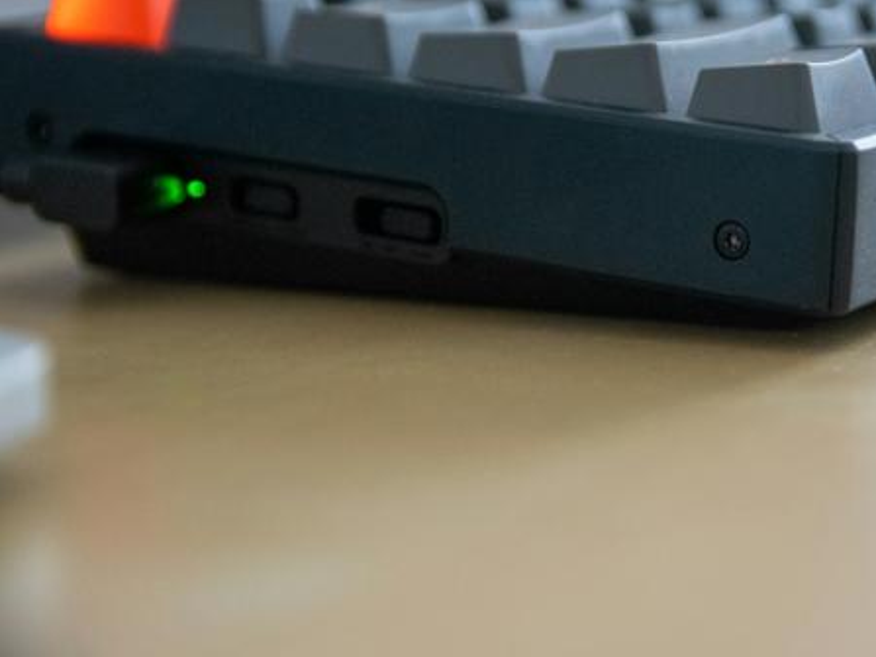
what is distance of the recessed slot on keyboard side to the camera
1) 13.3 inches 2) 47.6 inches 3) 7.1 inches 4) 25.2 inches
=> 1) 13.3 inches
